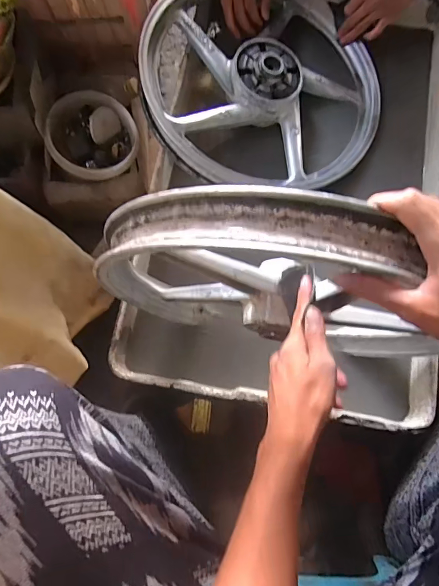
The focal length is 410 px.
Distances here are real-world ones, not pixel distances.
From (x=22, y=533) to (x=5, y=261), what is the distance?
1.302 feet

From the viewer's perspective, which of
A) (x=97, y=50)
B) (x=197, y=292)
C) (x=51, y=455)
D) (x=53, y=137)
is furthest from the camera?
(x=97, y=50)

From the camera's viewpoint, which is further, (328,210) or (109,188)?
(109,188)

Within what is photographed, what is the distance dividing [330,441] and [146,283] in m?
0.433

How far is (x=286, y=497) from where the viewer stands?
13.22 inches

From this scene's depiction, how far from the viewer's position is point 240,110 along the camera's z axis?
0.715 metres

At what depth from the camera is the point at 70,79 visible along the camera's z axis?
79.7cm

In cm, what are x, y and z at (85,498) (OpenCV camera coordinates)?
(-9.5, 14.6, 29.7)

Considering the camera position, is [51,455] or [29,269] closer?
[51,455]

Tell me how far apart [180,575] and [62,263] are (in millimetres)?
478

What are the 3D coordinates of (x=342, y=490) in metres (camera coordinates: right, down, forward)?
(0.208, 0.332, 0.691)

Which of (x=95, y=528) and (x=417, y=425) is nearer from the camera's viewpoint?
(x=95, y=528)

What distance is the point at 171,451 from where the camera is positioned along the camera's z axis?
2.184 feet

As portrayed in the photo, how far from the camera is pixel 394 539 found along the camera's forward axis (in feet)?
1.894

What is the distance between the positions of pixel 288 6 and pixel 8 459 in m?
0.880

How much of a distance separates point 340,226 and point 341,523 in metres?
0.571

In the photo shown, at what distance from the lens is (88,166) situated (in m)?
0.688

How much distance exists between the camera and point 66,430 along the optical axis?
29.9 centimetres

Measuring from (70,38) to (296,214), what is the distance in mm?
696

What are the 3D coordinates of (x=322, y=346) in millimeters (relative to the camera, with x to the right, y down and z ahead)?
(103, 53, 405)

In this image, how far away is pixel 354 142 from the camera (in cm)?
74.0

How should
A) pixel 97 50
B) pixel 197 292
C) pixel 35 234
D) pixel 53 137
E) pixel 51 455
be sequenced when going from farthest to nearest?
1. pixel 97 50
2. pixel 53 137
3. pixel 35 234
4. pixel 197 292
5. pixel 51 455

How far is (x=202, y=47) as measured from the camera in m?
0.733
